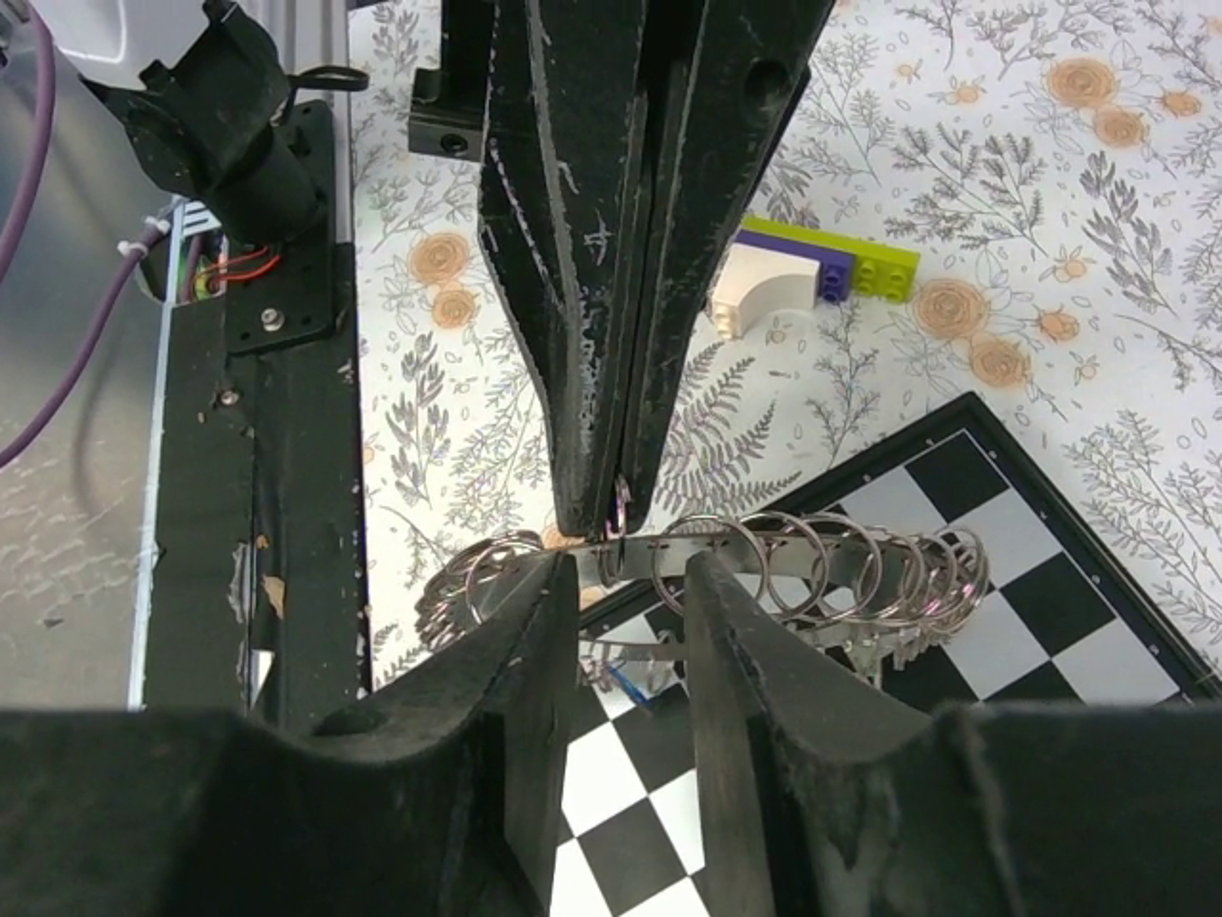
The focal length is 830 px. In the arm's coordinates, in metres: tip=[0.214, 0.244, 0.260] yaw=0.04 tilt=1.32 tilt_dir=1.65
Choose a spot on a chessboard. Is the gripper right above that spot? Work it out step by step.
Chessboard: at (1068, 639)
Spot straight below the gripper: (719, 741)
Offset right in the image ~ 0.153 m
Offset up in the image ~ 0.036 m
Image right, in the arm's axes = (cos(yaw), sin(yaw)) = (cos(0.04), sin(0.04)) = (0.999, 0.040)
Image up, in the arm's axes = (-sin(yaw), cos(yaw)) = (-0.040, 0.999)
Move = offset right * image right + offset up * image up = 0.153 * (0.999, 0.040) + 0.036 * (-0.040, 0.999) = (0.151, 0.042) m
Target = tip + move = (0.214, 0.244) + (0.151, 0.042) = (0.365, 0.286) m
Distance to move = sqrt(0.151**2 + 0.042**2) = 0.157 m
Lined up (within 0.02 m)? 0.157 >= 0.02, so no
